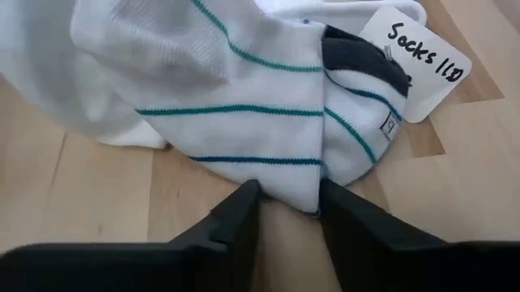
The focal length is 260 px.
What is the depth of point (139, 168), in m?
0.112
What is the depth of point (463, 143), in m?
0.116
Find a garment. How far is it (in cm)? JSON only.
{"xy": [270, 93], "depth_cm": 9.1}
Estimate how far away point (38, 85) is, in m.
0.086
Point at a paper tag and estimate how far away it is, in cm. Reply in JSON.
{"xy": [434, 63], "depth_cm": 11.6}
